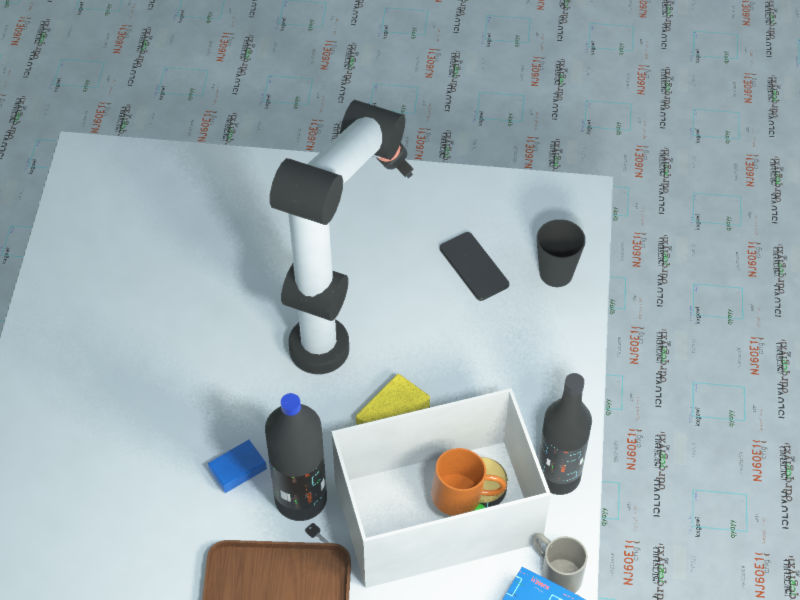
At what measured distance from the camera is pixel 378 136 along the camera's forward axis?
8.723 ft

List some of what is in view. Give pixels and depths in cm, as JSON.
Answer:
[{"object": "mug", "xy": [461, 482], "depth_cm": 262.6}]

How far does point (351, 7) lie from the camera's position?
4337mm

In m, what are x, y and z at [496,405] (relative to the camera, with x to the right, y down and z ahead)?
(0.157, 0.172, 2.613)

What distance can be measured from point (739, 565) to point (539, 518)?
3.365ft

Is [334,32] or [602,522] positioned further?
[334,32]

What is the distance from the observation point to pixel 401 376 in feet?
9.045

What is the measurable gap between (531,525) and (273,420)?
1.482 feet

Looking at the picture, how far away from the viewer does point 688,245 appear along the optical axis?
3.886 meters

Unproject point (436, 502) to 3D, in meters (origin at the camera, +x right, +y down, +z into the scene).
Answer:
(0.059, 0.327, 2.589)

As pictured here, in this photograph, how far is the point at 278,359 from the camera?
282.2 centimetres

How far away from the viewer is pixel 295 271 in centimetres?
261.2

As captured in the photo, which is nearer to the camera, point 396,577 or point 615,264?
point 396,577

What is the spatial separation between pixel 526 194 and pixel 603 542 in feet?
2.792

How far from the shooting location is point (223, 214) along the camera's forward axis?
3.003 meters

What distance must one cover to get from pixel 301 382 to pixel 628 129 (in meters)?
1.611

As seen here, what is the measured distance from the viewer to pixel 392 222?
299.3 centimetres

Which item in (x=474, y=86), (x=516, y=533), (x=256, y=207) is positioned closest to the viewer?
(x=516, y=533)
